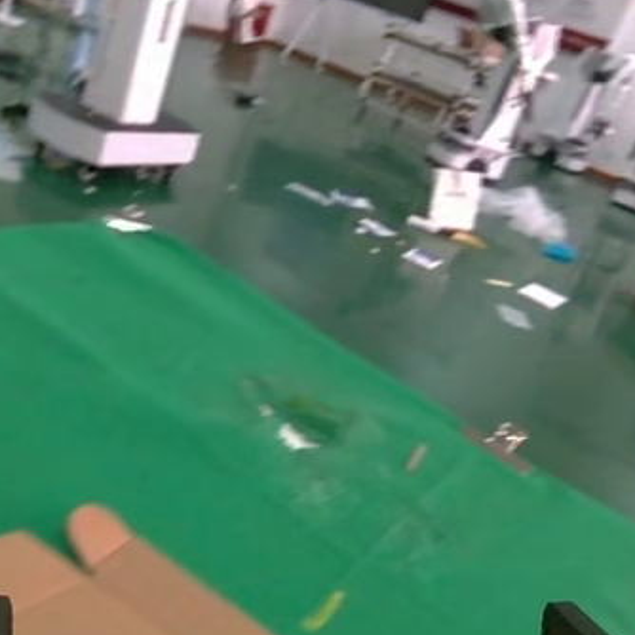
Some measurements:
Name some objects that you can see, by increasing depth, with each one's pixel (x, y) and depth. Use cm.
1. white paper scrap: [550, 299]; 352.9 cm
2. blue plastic object: [561, 251]; 419.8 cm

